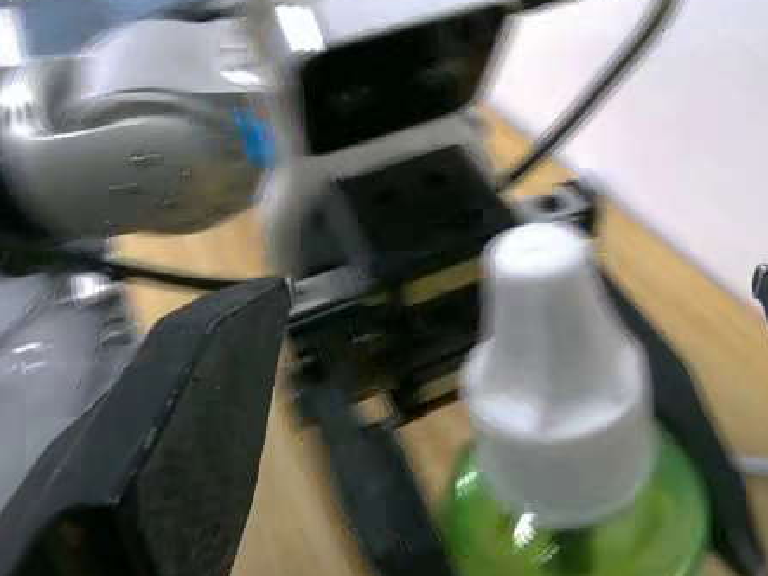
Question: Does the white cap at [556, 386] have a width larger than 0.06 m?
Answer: No

